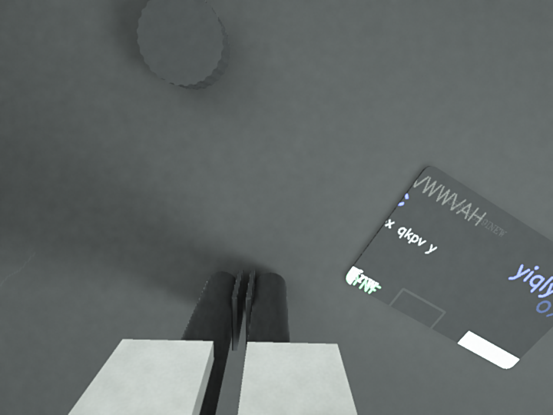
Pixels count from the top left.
- the surface at (137, 180) distance from lens: 0.11 m.
- farther from lens, the card near (461, 269) or the surface at (414, 52): The card near (461, 269).
- the surface at (457, 380) z-depth: 0.13 m.
- estimated depth of the surface at (21, 69): 0.10 m.
- the surface at (265, 194) distance from lens: 0.11 m.
- farther of the surface at (486, 47) and the surface at (428, 334): The surface at (428, 334).
- spatial distance the card near (461, 269) to the surface at (21, 69): 0.17 m.
